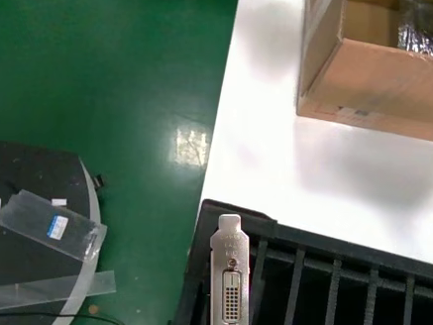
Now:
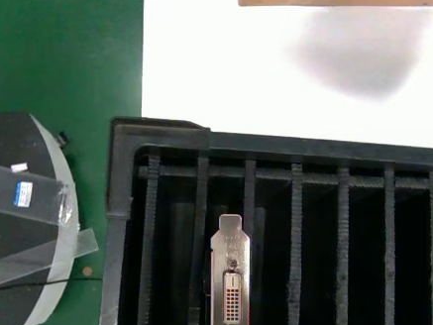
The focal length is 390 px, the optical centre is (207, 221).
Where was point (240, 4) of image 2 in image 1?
[297, 114]
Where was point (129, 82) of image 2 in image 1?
[167, 143]
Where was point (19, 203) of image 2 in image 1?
[51, 235]
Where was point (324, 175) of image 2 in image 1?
[358, 273]
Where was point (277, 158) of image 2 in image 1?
[323, 252]
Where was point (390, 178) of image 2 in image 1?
[411, 286]
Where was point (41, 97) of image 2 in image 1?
[85, 140]
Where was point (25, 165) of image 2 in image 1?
[64, 201]
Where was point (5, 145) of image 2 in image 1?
[50, 179]
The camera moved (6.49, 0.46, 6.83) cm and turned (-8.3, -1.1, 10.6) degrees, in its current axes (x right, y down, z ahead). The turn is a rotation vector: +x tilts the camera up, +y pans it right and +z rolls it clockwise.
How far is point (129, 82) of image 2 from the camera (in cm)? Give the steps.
Match in image 1: (167, 143)
Lens distortion: small
With the camera's turn undone = (167, 143) rotated by (8.3, 1.1, -10.6) degrees = (154, 91)
Disparity in x = 154 - 129 = 25 px
Pixels from centre = 154 - 207 = -53 px
Depth = (focal length · move right - pixels from centre · move ahead) / disparity = (390 · 6.49 - (-53) · 6.83) / 25 = (2531.1 - (-361.99)) / 25 = 2893.09 / 25 = 115.7 cm
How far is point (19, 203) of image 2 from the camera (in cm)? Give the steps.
Match in image 1: (51, 235)
Lens distortion: small
With the camera's turn undone = (51, 235) rotated by (8.3, 1.1, -10.6) degrees = (60, 206)
Disparity in x = 60 - 19 = 41 px
Pixels from centre = 60 - 207 = -147 px
Depth = (focal length · move right - pixels from centre · move ahead) / disparity = (390 · 6.49 - (-147) · 6.83) / 41 = (2531.1 - (-1004.01)) / 41 = 3535.11 / 41 = 86.2 cm
